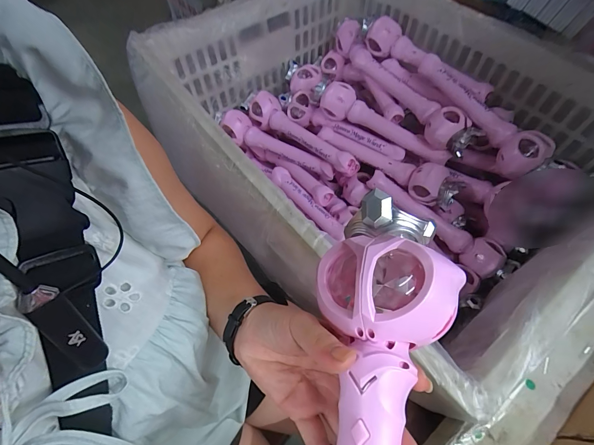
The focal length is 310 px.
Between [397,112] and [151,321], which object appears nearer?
[151,321]

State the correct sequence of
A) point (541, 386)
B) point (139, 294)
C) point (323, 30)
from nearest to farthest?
point (139, 294) < point (541, 386) < point (323, 30)

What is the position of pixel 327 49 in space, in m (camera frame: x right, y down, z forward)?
(0.084, -0.474, 0.855)

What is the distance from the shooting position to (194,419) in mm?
290

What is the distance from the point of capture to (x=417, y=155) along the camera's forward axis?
72.6 centimetres

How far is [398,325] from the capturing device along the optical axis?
0.621ft

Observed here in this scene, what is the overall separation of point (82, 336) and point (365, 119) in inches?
28.40

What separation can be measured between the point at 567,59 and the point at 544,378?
1.901 feet

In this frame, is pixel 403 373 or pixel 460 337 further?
pixel 460 337

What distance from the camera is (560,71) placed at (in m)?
0.591

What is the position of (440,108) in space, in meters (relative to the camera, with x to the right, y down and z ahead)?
(0.308, -0.245, 0.672)

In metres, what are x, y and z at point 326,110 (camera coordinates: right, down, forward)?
(0.072, -0.270, 0.753)

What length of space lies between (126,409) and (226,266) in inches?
5.83

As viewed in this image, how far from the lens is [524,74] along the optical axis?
641mm

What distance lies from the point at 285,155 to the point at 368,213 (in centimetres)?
59.8

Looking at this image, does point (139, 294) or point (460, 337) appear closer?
point (139, 294)

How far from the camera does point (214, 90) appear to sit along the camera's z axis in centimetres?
78.1

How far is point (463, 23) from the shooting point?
2.153 ft

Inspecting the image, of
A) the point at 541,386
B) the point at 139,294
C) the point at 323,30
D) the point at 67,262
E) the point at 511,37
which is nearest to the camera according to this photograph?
the point at 67,262

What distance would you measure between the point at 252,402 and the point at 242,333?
0.825 ft

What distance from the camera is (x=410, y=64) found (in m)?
0.735

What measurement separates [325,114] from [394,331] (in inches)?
26.24

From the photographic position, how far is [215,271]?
1.073ft
